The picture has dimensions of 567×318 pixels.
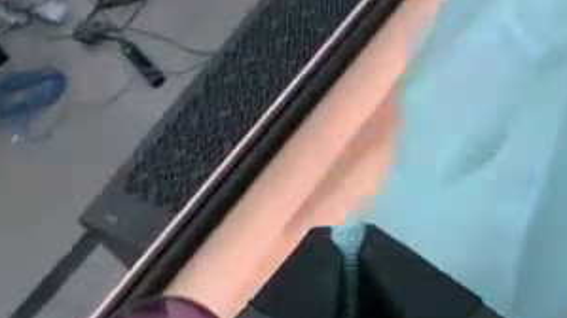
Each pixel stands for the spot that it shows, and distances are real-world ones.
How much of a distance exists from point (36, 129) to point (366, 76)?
73.44 inches

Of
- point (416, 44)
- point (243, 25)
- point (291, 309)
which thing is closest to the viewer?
point (291, 309)

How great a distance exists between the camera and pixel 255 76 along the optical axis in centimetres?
96.8

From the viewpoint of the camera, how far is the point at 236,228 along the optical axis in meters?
0.510

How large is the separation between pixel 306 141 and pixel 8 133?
6.417 ft

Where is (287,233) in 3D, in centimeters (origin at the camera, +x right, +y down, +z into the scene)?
(0.3, 5.9, 49.1)

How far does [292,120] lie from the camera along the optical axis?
0.552 m

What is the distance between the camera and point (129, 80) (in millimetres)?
2149

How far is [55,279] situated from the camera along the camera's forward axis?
68.01 inches

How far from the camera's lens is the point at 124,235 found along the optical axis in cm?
85.6

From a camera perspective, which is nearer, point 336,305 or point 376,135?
point 336,305

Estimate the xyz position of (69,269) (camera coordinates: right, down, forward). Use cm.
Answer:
(-60.2, 31.1, 173.0)

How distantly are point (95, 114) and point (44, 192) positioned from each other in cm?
31.9

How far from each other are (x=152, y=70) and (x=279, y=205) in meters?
1.698

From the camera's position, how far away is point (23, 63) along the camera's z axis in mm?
2457

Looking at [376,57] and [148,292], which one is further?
[376,57]

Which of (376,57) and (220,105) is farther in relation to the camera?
(220,105)

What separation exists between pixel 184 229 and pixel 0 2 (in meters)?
2.574

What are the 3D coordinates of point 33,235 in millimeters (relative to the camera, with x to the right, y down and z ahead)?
(-755, 231, 1857)

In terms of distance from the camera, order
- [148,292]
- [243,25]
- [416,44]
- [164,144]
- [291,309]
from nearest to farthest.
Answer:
1. [291,309]
2. [148,292]
3. [416,44]
4. [164,144]
5. [243,25]

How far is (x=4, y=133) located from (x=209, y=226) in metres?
1.962

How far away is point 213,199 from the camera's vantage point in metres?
0.517

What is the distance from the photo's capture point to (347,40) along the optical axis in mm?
586
